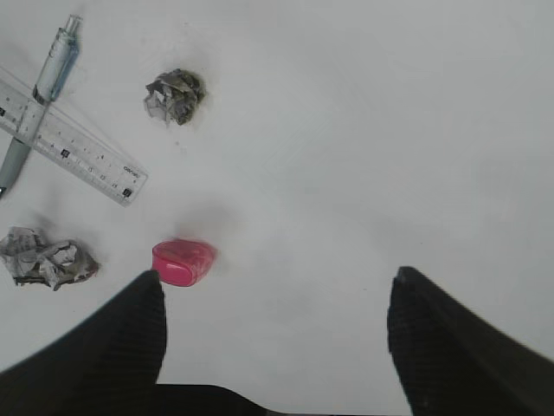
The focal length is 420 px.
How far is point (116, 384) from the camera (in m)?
0.087
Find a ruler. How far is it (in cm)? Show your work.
Location: (106, 169)
Edge pixels: (53, 161), (75, 127)
Apparent size = √((75 − 53)² + (161 − 127)²) = 40 px
Actual size ≈ 3.0 cm
Depth = focal length × actual size / apparent size = 420 × 3.0 / 40 = 31.5 cm
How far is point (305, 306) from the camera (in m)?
0.314
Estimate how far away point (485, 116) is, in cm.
26.7
